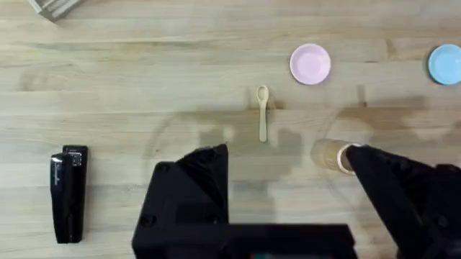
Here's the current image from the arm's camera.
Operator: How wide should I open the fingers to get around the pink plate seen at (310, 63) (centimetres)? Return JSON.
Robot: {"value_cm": 7.9}
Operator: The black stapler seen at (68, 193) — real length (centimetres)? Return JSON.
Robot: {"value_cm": 17.0}
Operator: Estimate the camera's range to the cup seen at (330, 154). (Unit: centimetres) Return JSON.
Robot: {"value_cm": 48.5}
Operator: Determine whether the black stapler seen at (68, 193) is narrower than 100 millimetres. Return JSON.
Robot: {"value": true}
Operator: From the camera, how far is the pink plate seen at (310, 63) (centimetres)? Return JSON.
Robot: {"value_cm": 51.0}
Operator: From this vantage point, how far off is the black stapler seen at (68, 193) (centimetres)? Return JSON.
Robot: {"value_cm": 44.4}
